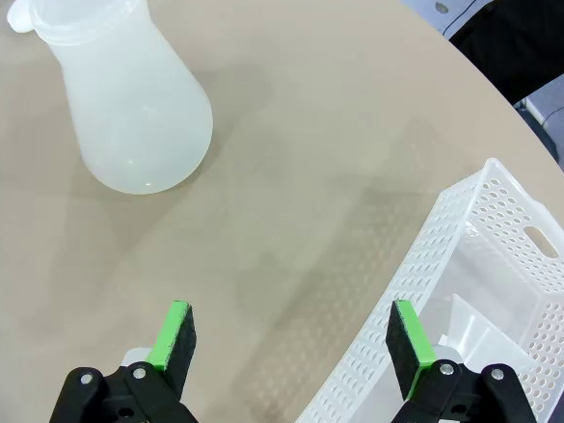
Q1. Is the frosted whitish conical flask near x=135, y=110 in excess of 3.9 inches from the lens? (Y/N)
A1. Y

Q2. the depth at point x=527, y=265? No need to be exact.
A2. The depth is 29 centimetres.

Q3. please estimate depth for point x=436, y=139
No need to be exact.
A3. Estimated at 31 centimetres.

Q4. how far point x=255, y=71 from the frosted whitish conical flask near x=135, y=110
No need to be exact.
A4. They're about 15 centimetres apart.

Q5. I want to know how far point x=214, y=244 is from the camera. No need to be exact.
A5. 26 centimetres.

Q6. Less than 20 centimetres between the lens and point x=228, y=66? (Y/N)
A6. N

